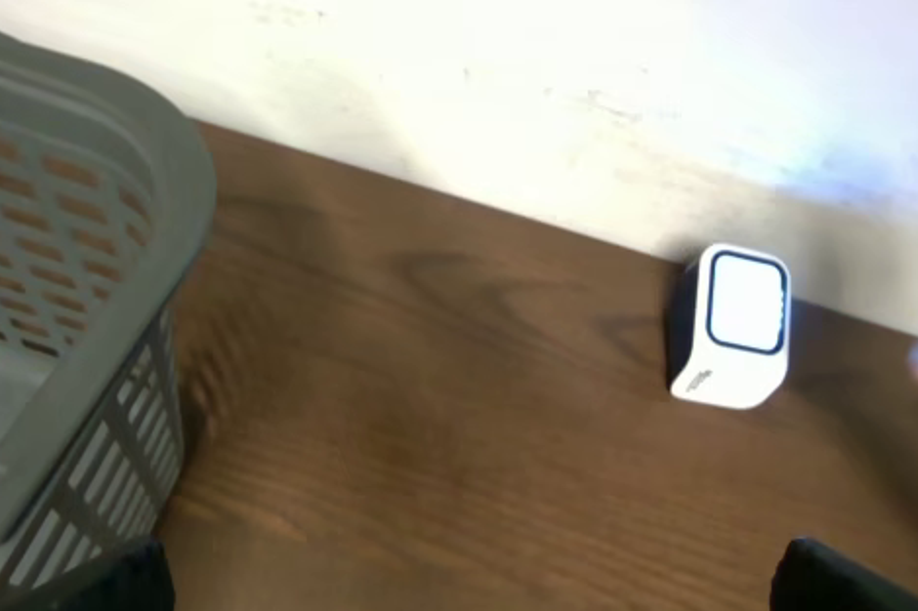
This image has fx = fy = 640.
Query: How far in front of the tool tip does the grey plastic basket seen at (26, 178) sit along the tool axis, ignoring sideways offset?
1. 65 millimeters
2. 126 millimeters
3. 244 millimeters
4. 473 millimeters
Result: 3
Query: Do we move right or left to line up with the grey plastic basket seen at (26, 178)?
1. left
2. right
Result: 1
